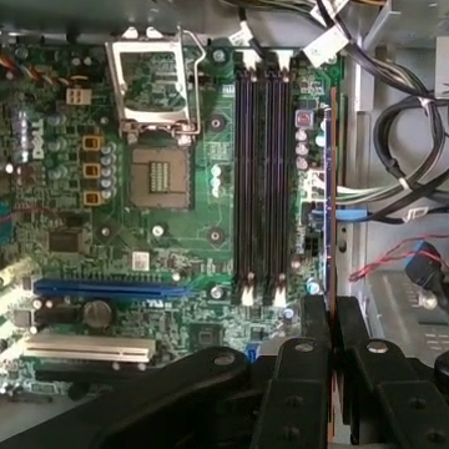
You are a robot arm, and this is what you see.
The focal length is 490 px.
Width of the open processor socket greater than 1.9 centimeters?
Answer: Yes.
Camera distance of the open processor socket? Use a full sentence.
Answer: The z-distance from the camera to the open processor socket is 32.7 centimeters.
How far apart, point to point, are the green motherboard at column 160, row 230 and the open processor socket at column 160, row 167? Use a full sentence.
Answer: The green motherboard and the open processor socket are 4.2 centimeters apart.
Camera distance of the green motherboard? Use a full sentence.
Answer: The distance between the lens and the green motherboard is 32.9 centimeters.
